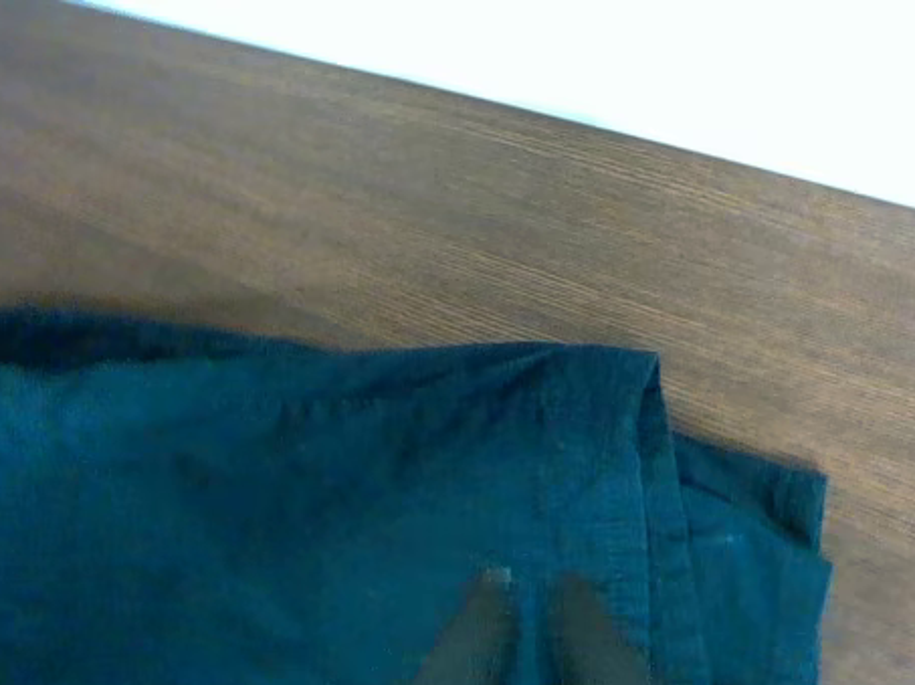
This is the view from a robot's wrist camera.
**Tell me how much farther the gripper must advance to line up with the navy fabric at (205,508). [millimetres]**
Approx. 158 millimetres.

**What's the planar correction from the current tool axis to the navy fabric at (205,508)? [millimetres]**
Left: 140 millimetres, down: 104 millimetres.

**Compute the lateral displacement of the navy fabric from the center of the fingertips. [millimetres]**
Left: 140 millimetres.

